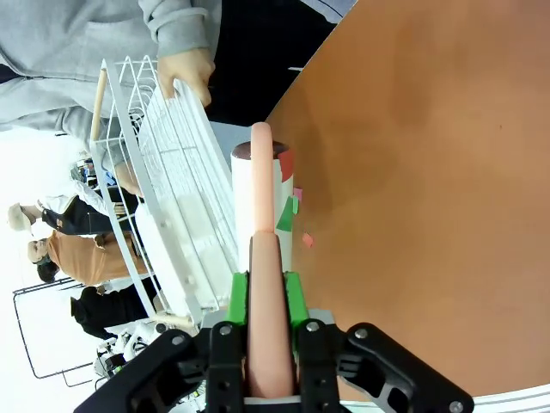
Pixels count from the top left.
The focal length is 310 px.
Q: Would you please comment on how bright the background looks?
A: The background is very bright and looks washed out in places.
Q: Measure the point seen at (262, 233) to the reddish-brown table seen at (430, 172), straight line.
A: 0.279 metres
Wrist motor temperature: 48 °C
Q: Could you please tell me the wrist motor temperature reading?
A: 48 °C
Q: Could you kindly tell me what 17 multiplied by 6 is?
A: It is 102.
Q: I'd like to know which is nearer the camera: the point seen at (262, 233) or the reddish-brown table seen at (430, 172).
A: The point seen at (262, 233).
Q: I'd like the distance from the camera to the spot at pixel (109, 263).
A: Estimated at 2.038 metres.
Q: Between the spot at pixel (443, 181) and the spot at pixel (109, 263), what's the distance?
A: 2.246 metres or so.
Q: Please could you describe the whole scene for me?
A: The view appears turned on its side, with an orange-brown tabletop filling much of the right and a gripper reaching in from the bottom. On the left, someone in a grey top is holding a white wire rack with light wooden-looking handles. Several other people can be seen in the bright background.
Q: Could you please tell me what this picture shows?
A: A robot gripper with black and green parts is seen over an orange-brown tabletop, while a person in a grey top holds a white wire rack beside it.
